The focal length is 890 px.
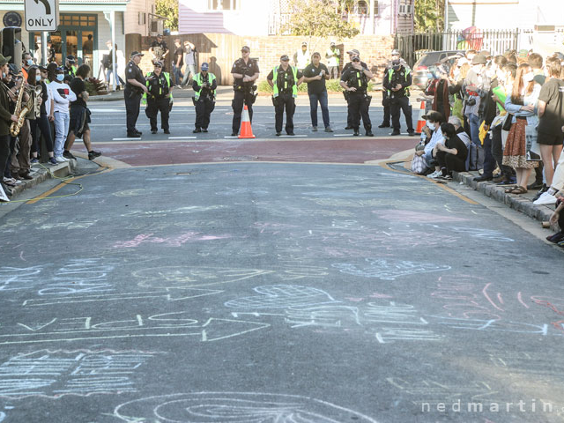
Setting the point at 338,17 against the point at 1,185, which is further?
the point at 338,17

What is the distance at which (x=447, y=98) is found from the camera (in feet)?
55.5

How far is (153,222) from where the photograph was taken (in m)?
10.2

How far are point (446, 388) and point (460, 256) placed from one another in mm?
3678

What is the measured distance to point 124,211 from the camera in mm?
11003

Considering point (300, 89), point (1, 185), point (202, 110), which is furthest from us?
point (300, 89)

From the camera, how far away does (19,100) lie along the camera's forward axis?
1281cm

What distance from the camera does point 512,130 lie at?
488 inches

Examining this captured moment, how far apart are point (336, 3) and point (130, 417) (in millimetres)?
42849

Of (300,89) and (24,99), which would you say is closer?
(24,99)

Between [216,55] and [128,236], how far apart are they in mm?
33975

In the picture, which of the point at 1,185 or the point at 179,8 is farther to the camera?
the point at 179,8

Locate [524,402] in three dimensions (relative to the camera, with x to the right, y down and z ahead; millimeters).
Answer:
(1262, 992, 4627)

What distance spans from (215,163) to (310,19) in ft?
90.5

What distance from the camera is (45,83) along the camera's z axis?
48.0 ft

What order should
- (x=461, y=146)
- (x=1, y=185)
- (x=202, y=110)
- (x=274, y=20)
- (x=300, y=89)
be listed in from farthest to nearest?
(x=274, y=20), (x=300, y=89), (x=202, y=110), (x=461, y=146), (x=1, y=185)

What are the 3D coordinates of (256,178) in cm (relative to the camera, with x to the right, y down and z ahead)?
(-39, -51, 1368)

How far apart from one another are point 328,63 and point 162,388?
36229mm

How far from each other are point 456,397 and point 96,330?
2506 millimetres

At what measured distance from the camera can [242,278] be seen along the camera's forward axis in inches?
288

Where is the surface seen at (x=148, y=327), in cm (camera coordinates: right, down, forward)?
(-90, 78, 599)

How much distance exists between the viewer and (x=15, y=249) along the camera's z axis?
29.3ft

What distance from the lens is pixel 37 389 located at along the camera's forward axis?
15.8ft
